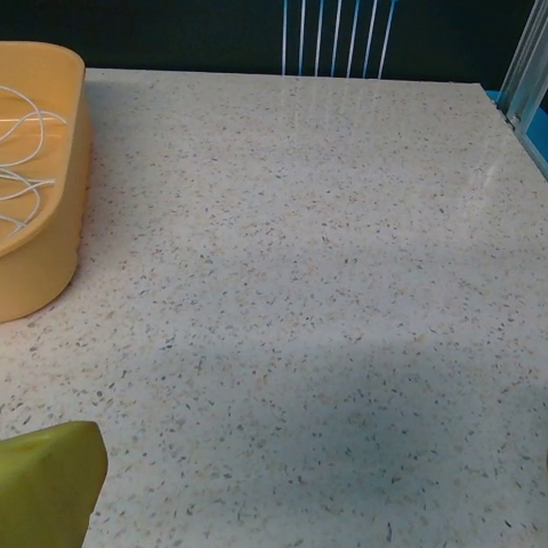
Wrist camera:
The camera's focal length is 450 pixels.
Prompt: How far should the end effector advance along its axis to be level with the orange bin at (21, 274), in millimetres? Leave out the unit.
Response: 138

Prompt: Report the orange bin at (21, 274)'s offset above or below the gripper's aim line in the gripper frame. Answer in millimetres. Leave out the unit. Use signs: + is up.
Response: -28

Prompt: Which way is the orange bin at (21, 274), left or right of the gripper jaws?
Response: left

